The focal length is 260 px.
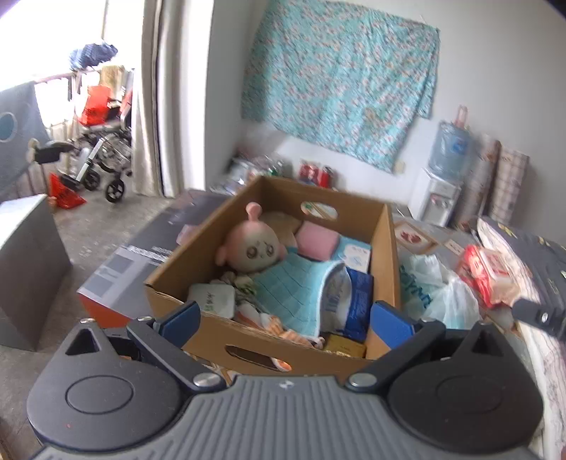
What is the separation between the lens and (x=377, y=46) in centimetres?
136.7

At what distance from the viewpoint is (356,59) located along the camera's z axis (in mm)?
1454

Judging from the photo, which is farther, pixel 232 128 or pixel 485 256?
pixel 232 128

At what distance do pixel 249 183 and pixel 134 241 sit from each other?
0.34 m

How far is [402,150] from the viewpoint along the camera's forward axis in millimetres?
1729

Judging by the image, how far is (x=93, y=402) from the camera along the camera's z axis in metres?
0.04

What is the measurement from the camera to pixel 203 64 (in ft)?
3.91

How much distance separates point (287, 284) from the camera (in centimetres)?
44.0

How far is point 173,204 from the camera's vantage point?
2.471ft

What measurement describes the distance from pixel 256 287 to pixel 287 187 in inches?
9.85

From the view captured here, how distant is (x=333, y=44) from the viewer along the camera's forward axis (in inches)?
56.28

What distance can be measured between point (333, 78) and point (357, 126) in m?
0.39

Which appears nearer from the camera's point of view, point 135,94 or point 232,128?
point 135,94

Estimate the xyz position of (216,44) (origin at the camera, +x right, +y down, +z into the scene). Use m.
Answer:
(-0.422, -1.177, 1.186)

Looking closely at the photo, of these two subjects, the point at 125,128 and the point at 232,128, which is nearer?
the point at 125,128

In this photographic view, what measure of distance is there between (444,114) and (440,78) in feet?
0.91

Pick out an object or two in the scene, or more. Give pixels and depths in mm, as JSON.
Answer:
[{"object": "light blue quilted cloth", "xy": [293, 286], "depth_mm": 439}, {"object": "blue-and-white packet", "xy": [350, 301], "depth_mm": 392}, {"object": "white pouch", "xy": [212, 298], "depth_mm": 346}, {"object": "orange striped cloth", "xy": [278, 327], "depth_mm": 348}, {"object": "pink plush doll", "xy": [252, 245], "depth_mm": 426}, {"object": "cardboard box", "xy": [247, 349], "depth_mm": 279}]

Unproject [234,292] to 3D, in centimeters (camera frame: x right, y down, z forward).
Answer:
(-7.4, 6.6, 35.8)
